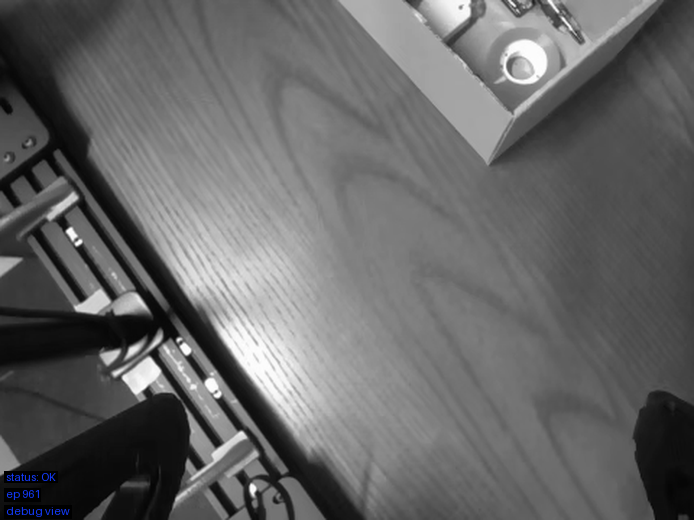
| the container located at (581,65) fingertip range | 25cm |
